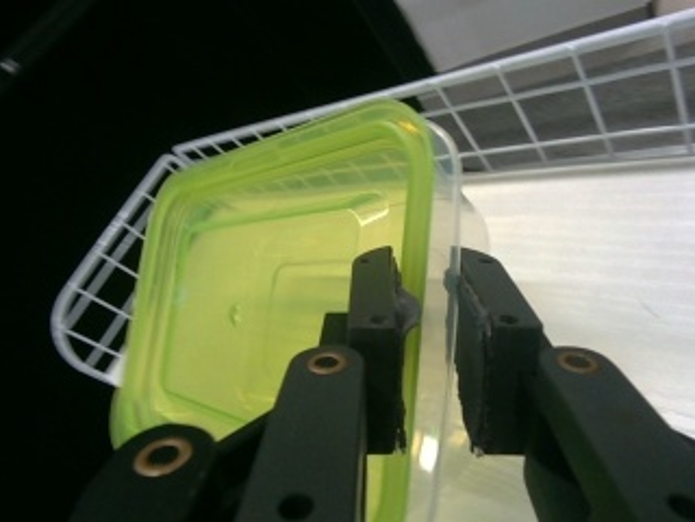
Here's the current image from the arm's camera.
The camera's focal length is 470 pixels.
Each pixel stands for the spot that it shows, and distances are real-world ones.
The distance of pixel <122, 116> from pixel <641, 333> is about 120.1 cm.
The camera sees pixel <281, 33> at a depth of 134.6 cm.
Pixel <122, 116> is at a depth of 111.1 cm.
In this photo, of pixel <131, 114> and pixel <641, 333>, the one closer to the camera is pixel <641, 333>.
The distance between the lens and pixel <691, 366> is 11.6 cm.
The vector from pixel <387, 362> to pixel <281, 33> has a length of 144.2 cm.
